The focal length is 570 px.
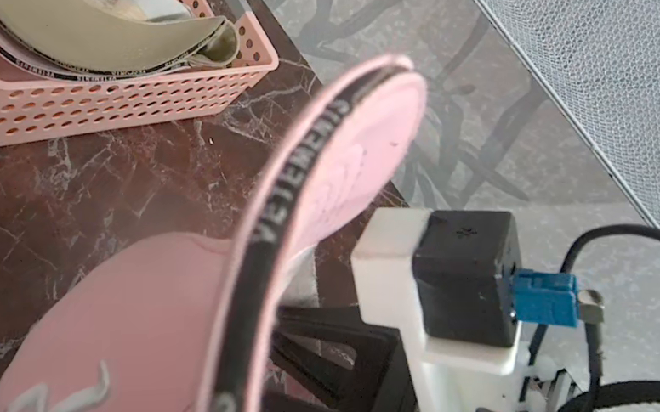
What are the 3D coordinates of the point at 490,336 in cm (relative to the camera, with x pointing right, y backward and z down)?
(4.6, -19.5, 3.6)

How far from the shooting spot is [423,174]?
0.808 m

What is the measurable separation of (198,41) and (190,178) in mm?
147

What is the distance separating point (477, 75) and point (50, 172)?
1.729 feet

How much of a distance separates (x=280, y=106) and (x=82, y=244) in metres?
0.319

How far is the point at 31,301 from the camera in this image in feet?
1.127

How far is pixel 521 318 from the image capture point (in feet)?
0.655

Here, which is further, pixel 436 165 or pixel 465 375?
pixel 436 165

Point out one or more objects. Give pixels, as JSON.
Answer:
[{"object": "basket", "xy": [93, 102]}, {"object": "cap", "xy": [59, 357]}]

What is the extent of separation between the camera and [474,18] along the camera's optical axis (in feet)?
2.367

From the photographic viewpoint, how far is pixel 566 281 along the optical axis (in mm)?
197

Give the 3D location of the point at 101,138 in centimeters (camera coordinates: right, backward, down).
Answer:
(-19.0, -44.5, -5.2)

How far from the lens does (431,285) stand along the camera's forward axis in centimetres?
18.9

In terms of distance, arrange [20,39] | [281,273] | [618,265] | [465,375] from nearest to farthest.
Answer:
[281,273] → [465,375] → [20,39] → [618,265]

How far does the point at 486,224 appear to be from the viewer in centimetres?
19.8

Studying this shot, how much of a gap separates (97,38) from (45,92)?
0.163 ft

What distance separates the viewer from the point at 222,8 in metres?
0.562

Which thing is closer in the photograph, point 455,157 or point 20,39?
point 20,39
